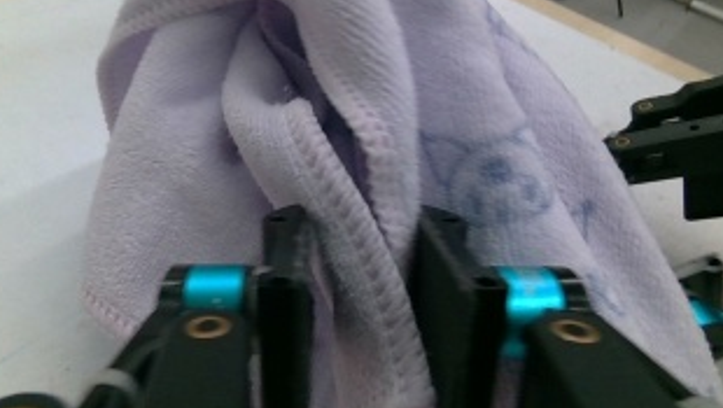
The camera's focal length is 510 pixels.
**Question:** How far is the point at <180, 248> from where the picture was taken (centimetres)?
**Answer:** 11.2 cm

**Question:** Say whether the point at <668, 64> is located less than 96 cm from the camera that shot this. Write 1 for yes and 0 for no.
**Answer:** 1

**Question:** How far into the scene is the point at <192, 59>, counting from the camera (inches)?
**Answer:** 4.7 in

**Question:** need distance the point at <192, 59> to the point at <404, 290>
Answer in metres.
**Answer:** 0.076 m

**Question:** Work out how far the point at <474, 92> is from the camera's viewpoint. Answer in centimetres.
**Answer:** 10.4 cm

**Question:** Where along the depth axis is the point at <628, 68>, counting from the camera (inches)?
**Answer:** 15.8 in

